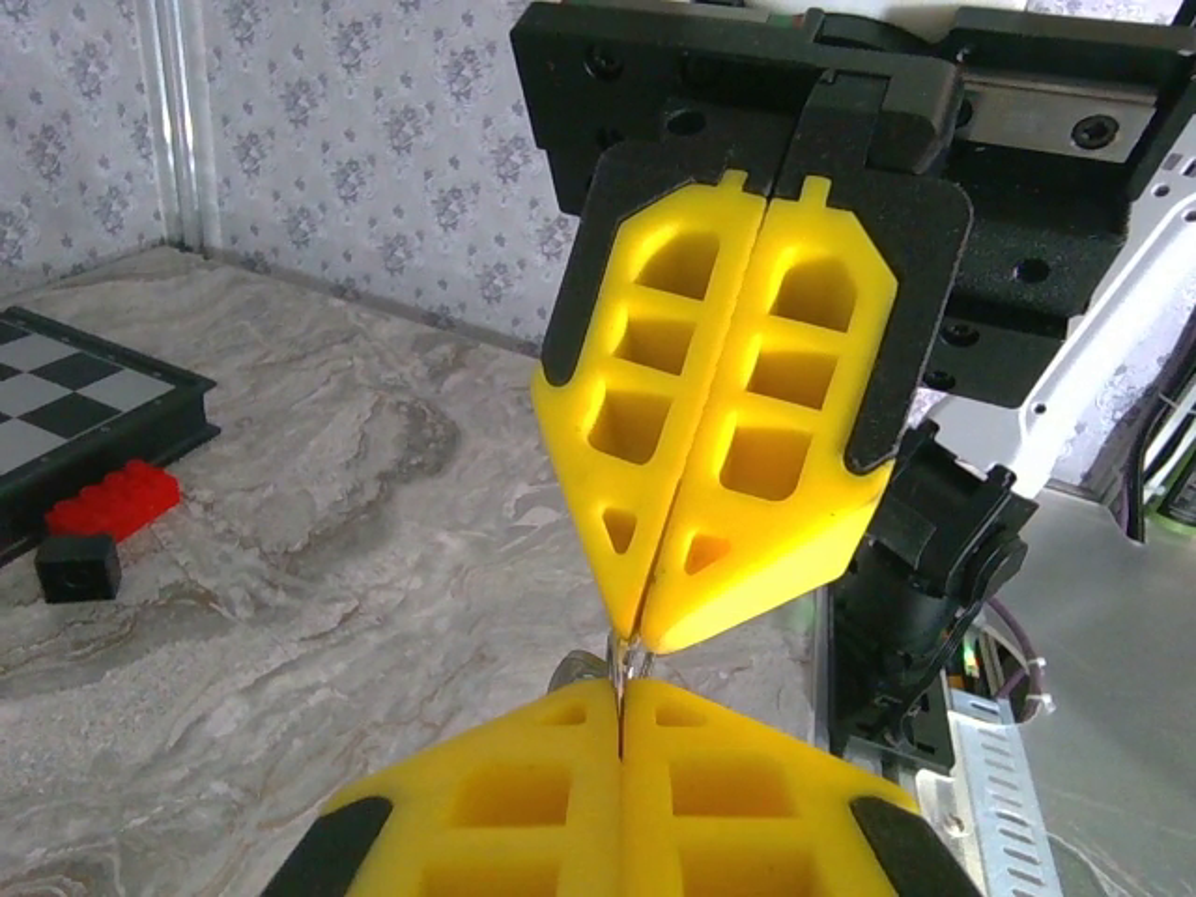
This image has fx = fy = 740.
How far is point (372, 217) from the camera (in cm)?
78.8
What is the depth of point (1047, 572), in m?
0.595
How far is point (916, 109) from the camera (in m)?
0.099
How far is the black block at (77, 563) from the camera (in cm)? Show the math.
Actual span ≈ 3.6 cm
Opposite edges: (76, 537), (79, 603)
Span in pixels = √((79 − 76)² + (603 − 537)²) = 66 px
Depth = focal length × actual span ÷ span in pixels = 740 × 3.6 ÷ 66 = 40.4 cm
